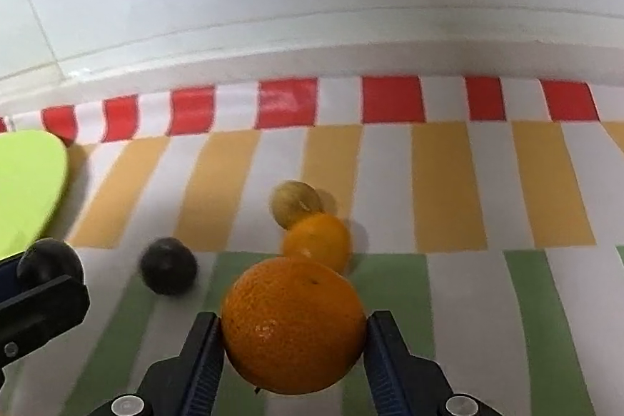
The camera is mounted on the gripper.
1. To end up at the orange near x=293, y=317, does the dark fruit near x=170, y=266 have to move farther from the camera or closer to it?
closer
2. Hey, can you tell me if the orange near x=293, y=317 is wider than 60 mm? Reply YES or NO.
NO
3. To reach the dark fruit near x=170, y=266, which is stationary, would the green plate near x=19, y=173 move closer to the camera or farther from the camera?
closer
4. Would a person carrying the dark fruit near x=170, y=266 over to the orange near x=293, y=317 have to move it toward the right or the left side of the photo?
right
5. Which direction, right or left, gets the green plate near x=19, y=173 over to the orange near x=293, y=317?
right
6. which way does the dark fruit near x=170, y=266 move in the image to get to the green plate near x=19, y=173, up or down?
up
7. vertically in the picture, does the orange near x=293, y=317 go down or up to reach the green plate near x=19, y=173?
up
